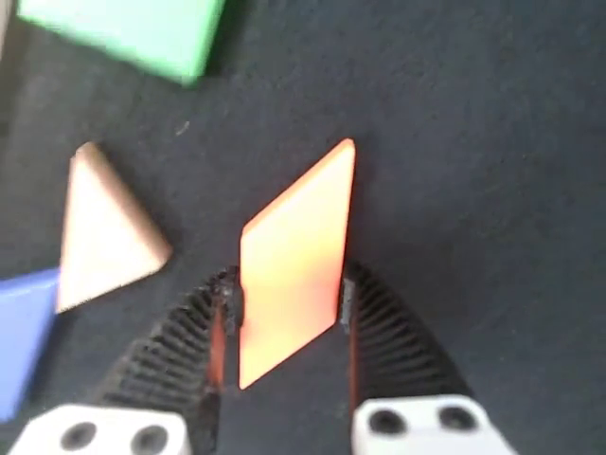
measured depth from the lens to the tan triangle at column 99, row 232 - 11 cm
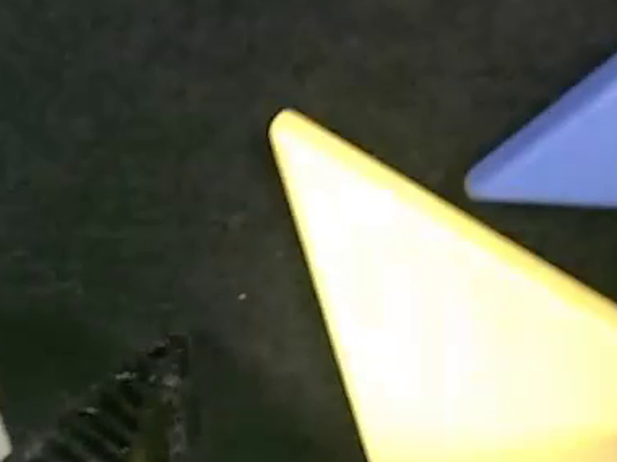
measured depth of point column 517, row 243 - 11 cm
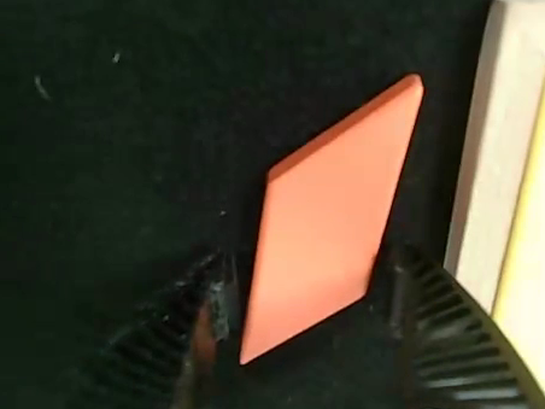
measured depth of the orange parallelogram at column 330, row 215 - 12 cm
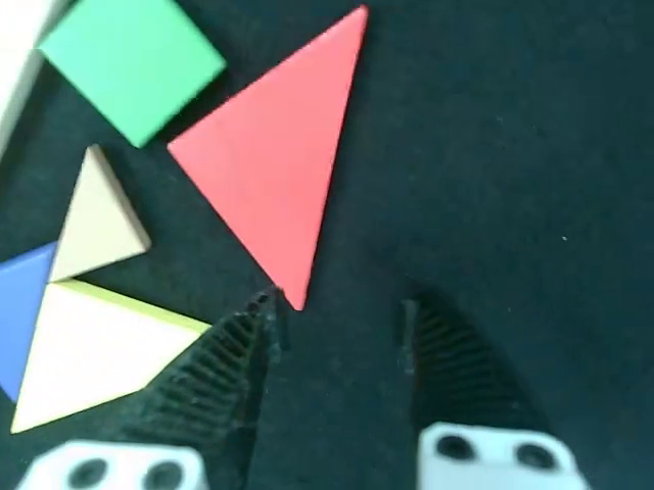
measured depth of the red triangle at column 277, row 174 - 14 cm
